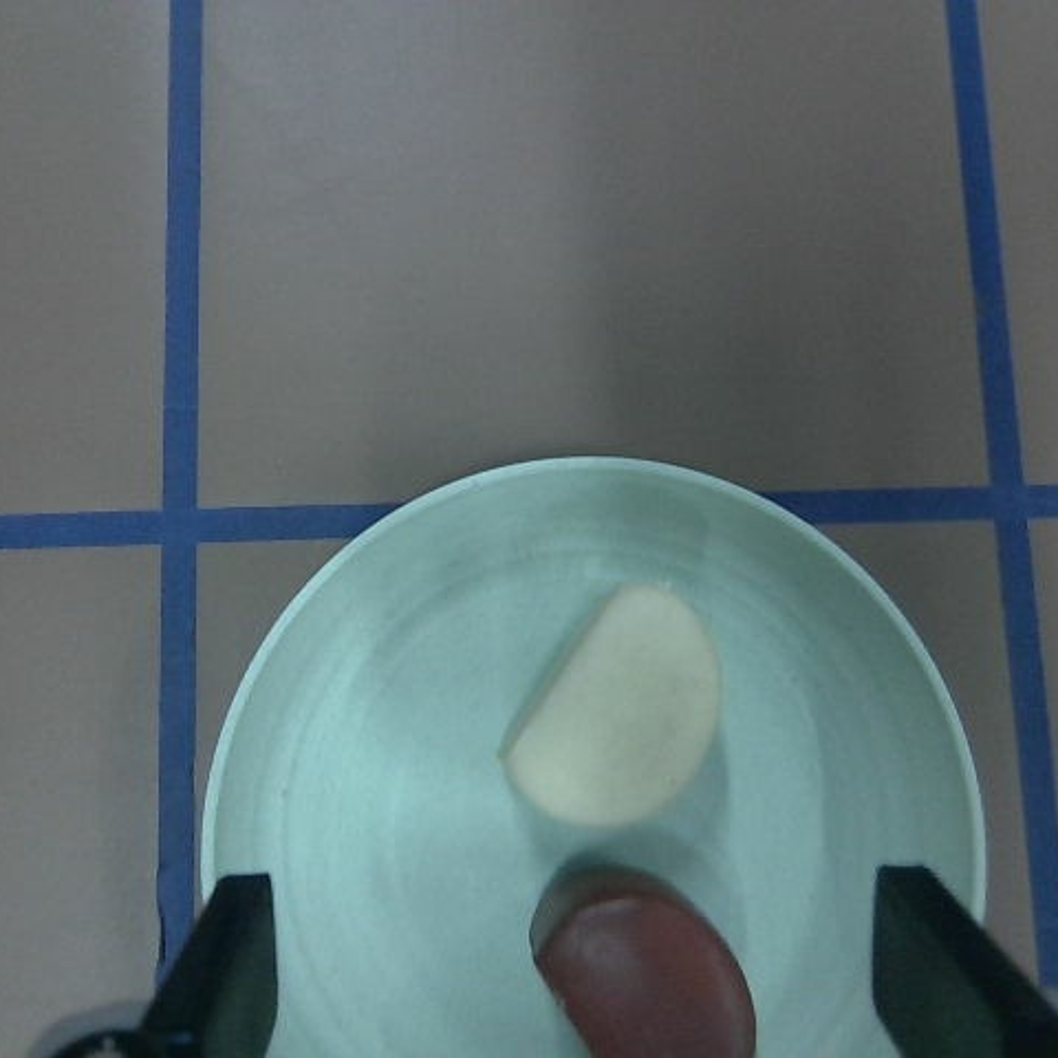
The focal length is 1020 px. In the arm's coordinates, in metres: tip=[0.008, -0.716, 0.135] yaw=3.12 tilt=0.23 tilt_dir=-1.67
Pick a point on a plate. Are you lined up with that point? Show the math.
Plate: pixel (358, 783)
Spot straight below the gripper: (532, 811)
Gap right in the picture ~ -0.046 m
Gap up in the picture ~ 0.004 m
Picture right, in the arm's axes = (cos(yaw), sin(yaw)) = (cos(3.12), sin(3.12)) = (-1.000, 0.022)
Picture up, in the arm's axes = (-sin(yaw), cos(yaw)) = (-0.022, -1.000)
Move = gap right * picture right + gap up * picture up = -0.046 * (-1.000, 0.022) + 0.004 * (-0.022, -1.000) = (0.046, -0.005) m
New position = tip + move = (0.008, -0.716) + (0.046, -0.005) = (0.054, -0.721) m
Distance to move = sqrt(0.046**2 + (-0.005)**2) = 0.046 m
Lined up (within 0.02 m)? 0.046 >= 0.02, so no
